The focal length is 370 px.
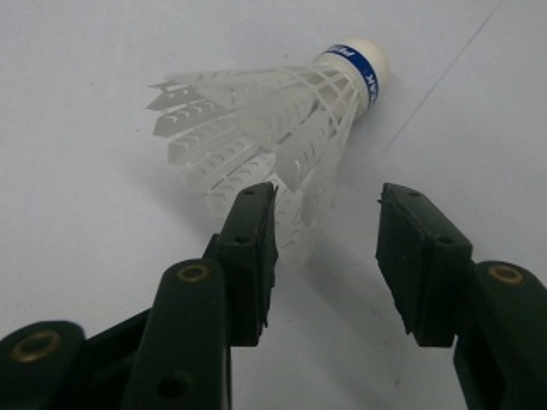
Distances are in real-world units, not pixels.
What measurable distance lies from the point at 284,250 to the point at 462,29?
121 mm

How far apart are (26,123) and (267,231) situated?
0.408 ft

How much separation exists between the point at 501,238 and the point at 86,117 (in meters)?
0.165

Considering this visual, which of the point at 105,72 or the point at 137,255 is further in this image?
the point at 105,72

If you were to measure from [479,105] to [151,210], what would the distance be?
0.432 feet

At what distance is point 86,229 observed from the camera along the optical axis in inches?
5.57

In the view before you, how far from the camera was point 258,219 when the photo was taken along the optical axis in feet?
0.273

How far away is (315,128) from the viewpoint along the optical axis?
92 mm

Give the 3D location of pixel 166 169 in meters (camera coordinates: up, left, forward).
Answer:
(0.013, 0.040, 0.144)

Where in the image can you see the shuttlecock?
(279, 146)

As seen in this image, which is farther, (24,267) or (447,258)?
(24,267)

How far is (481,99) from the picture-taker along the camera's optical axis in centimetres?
13.9

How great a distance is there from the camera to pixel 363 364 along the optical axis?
12.1cm

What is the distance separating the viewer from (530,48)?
0.142 meters

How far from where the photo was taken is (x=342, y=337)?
123 millimetres

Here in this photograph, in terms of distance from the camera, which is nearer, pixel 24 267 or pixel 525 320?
pixel 525 320

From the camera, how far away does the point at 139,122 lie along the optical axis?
0.150 m

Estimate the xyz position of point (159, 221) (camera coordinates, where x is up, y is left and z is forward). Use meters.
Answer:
(-0.006, 0.041, 0.139)
